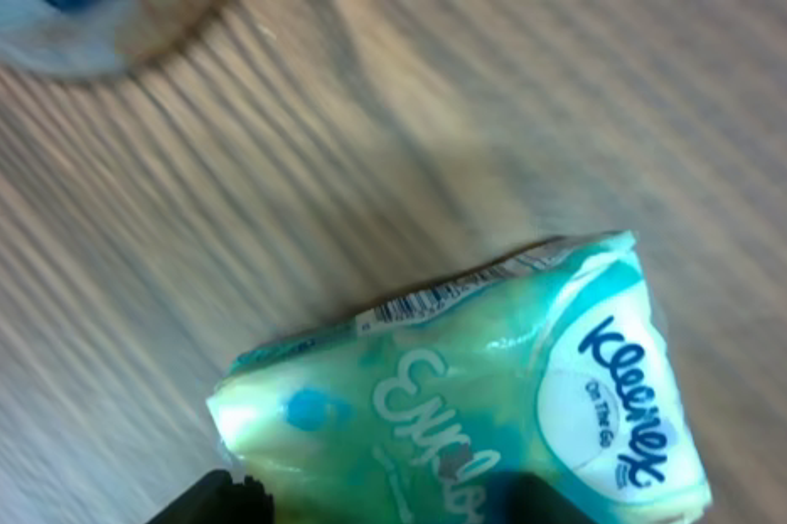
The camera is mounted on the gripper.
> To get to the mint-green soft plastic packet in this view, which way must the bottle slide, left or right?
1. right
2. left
1.
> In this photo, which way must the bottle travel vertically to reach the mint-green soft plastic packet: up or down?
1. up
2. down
2.
